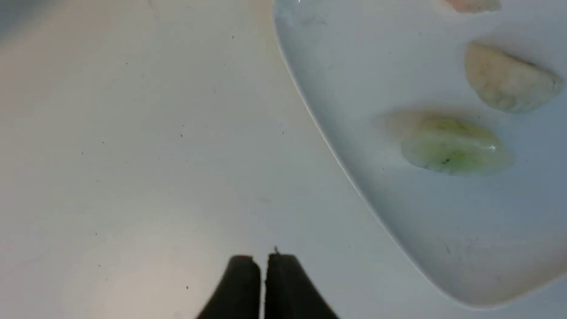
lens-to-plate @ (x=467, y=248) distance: 32.8 cm
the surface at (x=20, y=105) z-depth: 33.6 cm
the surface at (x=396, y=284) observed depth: 33.1 cm
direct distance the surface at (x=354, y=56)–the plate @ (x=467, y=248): 13.1 cm
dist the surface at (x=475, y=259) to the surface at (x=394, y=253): 4.6 cm
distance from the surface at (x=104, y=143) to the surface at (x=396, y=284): 19.6 cm
